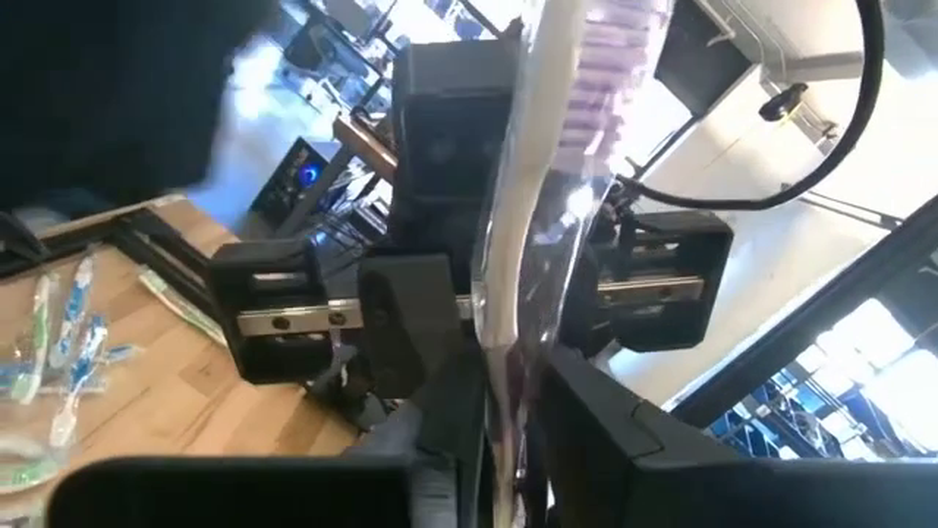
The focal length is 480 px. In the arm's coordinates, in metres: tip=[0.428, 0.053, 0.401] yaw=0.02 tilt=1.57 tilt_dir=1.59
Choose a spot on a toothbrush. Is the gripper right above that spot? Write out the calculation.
Toothbrush: at (529, 175)
Where the gripper would land: below the image
Error right in the image ≈ -0.026 m
Error up in the image ≈ -0.015 m (as if seen from straight overhead; perspective puts the point's pixel above the landing spot)
Image right, in the arm's axes = (cos(yaw), sin(yaw)) = (cos(0.02), sin(0.02)) = (1.000, 0.020)
Image up, in the arm's axes = (-sin(yaw), cos(yaw)) = (-0.020, 1.000)
Move = error right × image right + error up × image up = -0.026 × (1.000, 0.020) + (-0.015) × (-0.020, 1.000) = (-0.026, -0.016) m
Goal = tip + move = (0.428, 0.053) + (-0.026, -0.016) = (0.402, 0.037) m
Length of the move = √((-0.026)² + (-0.016)²) = 0.031 m
Lined up (within 0.02 m)? 0.031 ≥ 0.02, so no
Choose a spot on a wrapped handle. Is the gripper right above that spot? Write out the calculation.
Wrapped handle: at (510, 385)
Where the gripper would land: below the image
Error right in the image ≈ -0.001 m
Error up in the image ≈ -0.014 m (as if seen from straight overhead; perspective puts the point's pixel above the landing spot)
Image right, in the arm's axes = (cos(yaw), sin(yaw)) = (cos(0.02), sin(0.02)) = (1.000, 0.020)
Image up, in the arm's axes = (-sin(yaw), cos(yaw)) = (-0.020, 1.000)
Move = error right × image right + error up × image up = -0.001 × (1.000, 0.020) + (-0.014) × (-0.020, 1.000) = (-0.001, -0.014) m
Goal = tip + move = (0.428, 0.053) + (-0.001, -0.014) = (0.427, 0.039) m
Length of the move = √((-0.001)² + (-0.014)²) = 0.014 m
Lined up (within 0.02 m)? 0.014 < 0.02, so yes
